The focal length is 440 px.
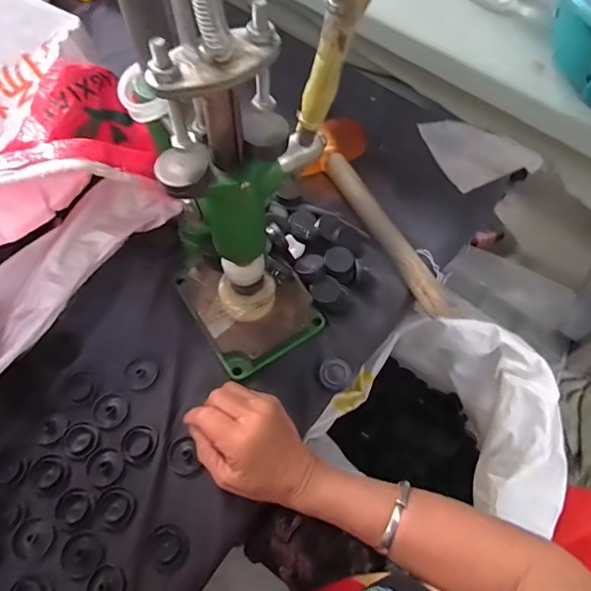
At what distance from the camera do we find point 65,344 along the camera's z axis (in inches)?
18.15

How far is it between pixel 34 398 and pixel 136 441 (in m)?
0.116

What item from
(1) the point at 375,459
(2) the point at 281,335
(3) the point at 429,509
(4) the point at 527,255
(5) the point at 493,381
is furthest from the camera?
(4) the point at 527,255

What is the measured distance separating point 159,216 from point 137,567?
0.351m

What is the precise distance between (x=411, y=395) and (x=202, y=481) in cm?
41.9

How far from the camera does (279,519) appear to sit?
0.469m

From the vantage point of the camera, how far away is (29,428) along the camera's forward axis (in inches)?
17.09

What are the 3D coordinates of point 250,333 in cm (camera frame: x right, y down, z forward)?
(-4.6, 3.8, 45.5)

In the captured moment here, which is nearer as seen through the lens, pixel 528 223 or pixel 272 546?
pixel 272 546

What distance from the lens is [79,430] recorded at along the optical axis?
1.418ft

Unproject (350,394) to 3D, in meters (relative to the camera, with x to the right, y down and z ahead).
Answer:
(0.077, 0.138, 0.621)

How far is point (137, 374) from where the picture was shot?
45.3cm

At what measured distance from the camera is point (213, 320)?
0.449 metres

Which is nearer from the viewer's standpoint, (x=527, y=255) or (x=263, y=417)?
(x=263, y=417)

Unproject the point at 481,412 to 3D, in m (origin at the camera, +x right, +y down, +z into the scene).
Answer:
(0.258, 0.161, 0.610)

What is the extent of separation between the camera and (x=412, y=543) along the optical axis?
364mm

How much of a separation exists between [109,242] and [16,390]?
17.3 cm

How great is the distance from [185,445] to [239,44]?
349 millimetres

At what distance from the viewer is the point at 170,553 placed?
1.266 ft

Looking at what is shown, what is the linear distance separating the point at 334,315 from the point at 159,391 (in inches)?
7.77

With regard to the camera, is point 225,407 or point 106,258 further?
point 106,258

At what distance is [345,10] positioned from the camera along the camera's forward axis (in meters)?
0.232

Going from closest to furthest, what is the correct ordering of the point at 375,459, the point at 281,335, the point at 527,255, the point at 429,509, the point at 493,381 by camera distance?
the point at 429,509
the point at 281,335
the point at 493,381
the point at 375,459
the point at 527,255
